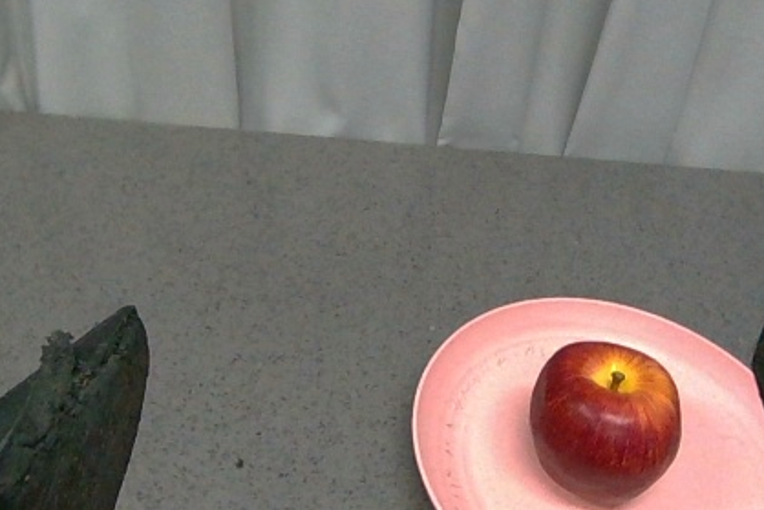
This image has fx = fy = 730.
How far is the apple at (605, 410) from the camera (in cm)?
36.7
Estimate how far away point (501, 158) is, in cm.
71.1
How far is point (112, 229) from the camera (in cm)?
58.4
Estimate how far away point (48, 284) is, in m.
0.53
